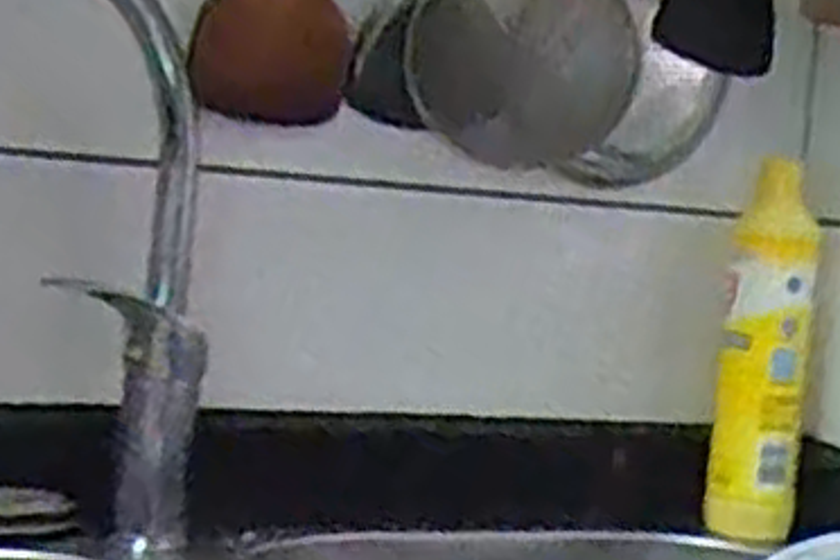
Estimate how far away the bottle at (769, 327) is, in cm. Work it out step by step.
Edge pixels: (786, 158), (744, 544)
Physical size ≈ 25.3 cm
Size in the image = √((786 - 744)² + (544 - 158)²) = 388 px
Focal length ≈ 1450 px
Depth = focal length × physical size / size in the image = 1450 × 25.3 / 388 = 94.5 cm
